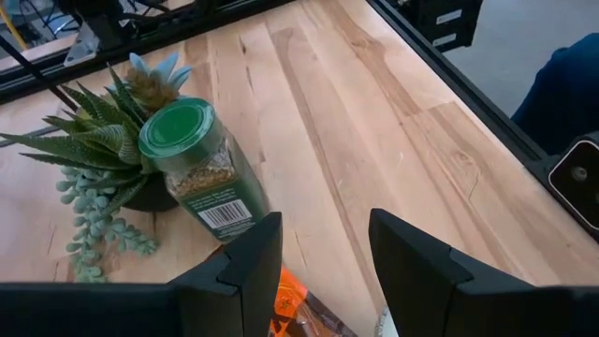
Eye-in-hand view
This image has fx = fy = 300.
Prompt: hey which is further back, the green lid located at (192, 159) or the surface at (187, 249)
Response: surface at (187, 249)

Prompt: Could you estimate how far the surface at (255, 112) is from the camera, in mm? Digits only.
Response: 323

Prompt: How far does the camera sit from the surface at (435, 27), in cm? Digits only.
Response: 54

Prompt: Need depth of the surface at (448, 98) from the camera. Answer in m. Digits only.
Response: 0.28

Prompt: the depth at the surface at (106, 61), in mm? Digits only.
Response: 449

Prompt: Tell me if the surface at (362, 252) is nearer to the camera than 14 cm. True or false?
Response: False

